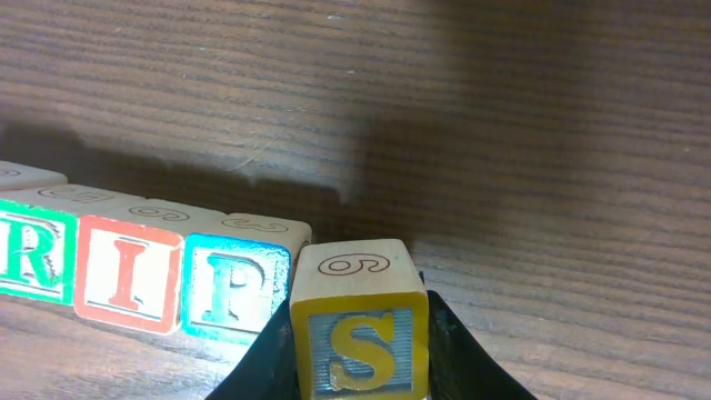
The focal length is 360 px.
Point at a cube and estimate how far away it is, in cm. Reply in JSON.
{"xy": [131, 238], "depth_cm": 9.6}
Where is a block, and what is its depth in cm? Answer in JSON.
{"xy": [359, 295], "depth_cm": 7.5}
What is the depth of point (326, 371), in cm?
7.5
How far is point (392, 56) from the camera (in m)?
0.11
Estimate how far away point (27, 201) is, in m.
0.10
